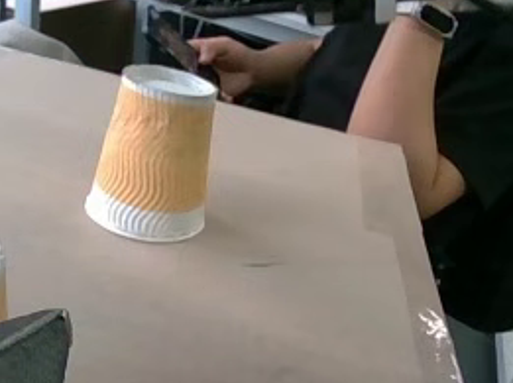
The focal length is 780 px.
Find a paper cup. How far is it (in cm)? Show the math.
Pixel: (146, 195)
Edge pixels: (139, 237), (180, 71)
Size in pixels = √((180 − 139)² + (237 − 71)²) = 171 px
Physical size ≈ 9.6 cm
Distance from the camera = focal length × physical size / size in pixels = 780 × 9.6 / 171 = 43.8 cm
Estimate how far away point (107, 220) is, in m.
0.431
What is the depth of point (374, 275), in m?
0.463
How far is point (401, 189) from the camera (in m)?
0.621
